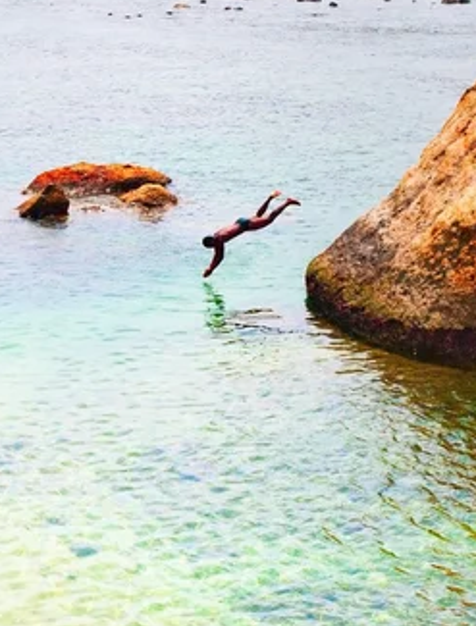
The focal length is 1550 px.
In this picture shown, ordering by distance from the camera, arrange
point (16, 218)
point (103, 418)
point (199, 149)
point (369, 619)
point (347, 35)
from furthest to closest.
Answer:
point (347, 35) → point (199, 149) → point (16, 218) → point (103, 418) → point (369, 619)

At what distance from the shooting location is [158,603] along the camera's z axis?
44.8ft

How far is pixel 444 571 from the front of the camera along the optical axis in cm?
1407

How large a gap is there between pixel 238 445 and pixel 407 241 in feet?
15.3

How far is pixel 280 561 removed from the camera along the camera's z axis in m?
14.4

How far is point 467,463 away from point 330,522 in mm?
2109

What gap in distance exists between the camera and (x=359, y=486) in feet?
52.8

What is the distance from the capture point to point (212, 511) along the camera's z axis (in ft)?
51.0

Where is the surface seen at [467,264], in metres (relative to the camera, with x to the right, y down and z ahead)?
(2.88, -0.60, 19.34)

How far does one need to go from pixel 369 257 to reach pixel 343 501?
609cm

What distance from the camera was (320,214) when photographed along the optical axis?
27.8 m

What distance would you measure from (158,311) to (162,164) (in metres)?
10.5

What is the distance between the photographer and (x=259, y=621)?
1330 cm

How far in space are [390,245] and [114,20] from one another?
39803 millimetres

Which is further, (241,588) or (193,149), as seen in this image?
(193,149)

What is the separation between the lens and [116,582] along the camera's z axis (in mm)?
14095

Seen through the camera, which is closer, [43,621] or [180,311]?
[43,621]

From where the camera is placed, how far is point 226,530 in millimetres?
15110

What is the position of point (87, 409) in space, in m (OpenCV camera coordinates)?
(-1.78, 1.14, 18.48)

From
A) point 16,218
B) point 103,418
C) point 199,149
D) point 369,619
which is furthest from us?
point 199,149

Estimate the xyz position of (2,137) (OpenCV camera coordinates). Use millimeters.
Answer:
(-5411, -4042, 35929)

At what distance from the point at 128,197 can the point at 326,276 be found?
8028 millimetres

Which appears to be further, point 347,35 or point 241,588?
point 347,35
